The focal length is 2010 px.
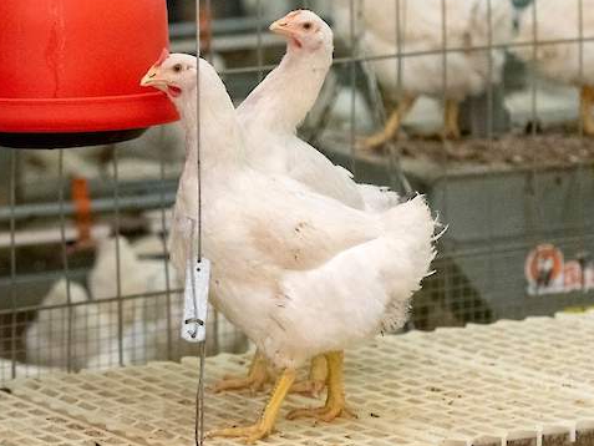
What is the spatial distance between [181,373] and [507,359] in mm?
580

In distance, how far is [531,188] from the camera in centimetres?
445

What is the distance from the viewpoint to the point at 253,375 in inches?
136

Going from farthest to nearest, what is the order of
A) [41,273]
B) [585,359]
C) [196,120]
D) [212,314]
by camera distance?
[41,273], [212,314], [585,359], [196,120]

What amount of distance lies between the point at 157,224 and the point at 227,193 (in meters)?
2.50

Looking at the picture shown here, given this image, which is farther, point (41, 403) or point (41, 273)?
point (41, 273)

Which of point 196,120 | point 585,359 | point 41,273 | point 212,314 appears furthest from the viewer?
point 41,273

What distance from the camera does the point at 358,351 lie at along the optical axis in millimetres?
3641

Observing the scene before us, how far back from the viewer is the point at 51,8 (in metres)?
2.63

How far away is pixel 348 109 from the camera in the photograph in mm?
5653

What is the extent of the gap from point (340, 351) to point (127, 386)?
0.47 meters

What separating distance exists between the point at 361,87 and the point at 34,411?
254cm

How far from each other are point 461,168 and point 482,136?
36 cm

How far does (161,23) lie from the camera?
2.78 meters

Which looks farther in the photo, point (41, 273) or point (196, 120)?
point (41, 273)

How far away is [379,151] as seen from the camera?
15.3 ft

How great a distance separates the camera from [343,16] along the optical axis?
4.88m

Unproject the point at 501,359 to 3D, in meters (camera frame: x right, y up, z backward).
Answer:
(0.36, -0.24, -3.57)

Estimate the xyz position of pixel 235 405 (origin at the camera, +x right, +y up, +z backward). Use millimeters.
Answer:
(-102, -304, -3350)

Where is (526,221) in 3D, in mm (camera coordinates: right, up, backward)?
(508, 4, -4448)

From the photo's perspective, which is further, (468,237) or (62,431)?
(468,237)

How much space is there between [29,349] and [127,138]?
195 cm

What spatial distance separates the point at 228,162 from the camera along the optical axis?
10.1 ft
